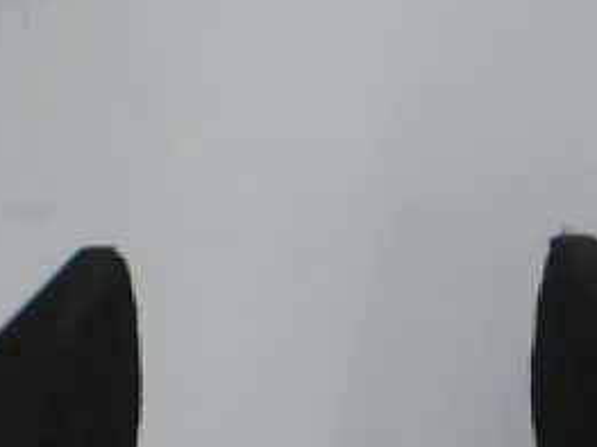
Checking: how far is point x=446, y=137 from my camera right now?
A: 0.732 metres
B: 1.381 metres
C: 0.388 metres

C

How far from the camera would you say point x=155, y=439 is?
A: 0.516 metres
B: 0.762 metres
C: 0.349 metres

C

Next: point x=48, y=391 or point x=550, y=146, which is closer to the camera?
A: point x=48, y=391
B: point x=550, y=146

A

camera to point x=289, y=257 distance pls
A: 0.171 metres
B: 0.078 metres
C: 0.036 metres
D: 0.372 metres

D

